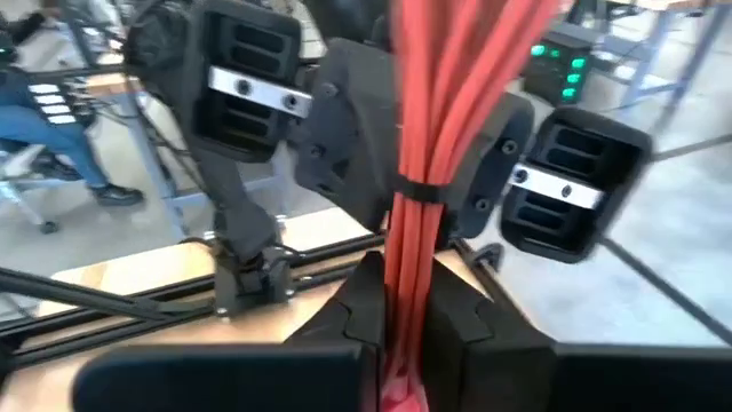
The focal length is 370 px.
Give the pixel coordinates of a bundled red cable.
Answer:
(440, 136)

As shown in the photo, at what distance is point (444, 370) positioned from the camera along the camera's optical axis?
0.07 meters

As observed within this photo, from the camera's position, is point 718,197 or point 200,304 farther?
point 718,197

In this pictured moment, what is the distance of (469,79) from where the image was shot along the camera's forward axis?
70mm

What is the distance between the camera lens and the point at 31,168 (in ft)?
7.14

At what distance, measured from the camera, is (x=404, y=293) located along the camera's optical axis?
83 millimetres

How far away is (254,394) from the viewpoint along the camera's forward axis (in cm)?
3.4

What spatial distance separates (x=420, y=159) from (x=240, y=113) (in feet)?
0.40

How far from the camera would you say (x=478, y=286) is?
24.63 inches

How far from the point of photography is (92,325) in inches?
22.69

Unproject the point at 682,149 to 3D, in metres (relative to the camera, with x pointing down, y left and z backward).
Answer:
(-0.384, -2.203, -2.544)

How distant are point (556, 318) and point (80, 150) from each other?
241.8 centimetres

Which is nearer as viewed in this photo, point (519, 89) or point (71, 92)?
point (71, 92)

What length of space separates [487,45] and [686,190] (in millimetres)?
2837

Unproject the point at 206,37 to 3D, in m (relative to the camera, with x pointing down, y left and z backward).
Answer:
(-0.068, 0.064, -0.150)

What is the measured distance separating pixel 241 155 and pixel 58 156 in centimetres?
259.9

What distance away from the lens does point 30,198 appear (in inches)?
90.17

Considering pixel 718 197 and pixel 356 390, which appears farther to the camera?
pixel 718 197
